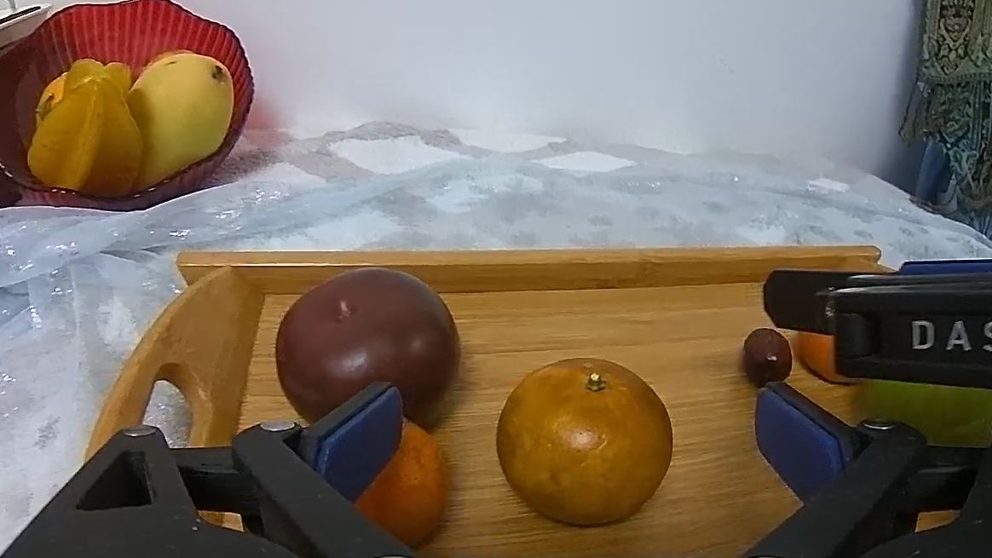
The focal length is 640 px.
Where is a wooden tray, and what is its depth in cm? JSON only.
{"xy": [673, 315], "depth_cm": 30.6}
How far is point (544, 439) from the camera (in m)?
0.176
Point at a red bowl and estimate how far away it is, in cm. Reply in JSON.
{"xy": [134, 31], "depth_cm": 41.9}
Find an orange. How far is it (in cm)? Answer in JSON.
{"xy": [584, 434], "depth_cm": 17.5}
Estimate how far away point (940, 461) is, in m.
0.085
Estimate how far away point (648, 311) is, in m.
0.305
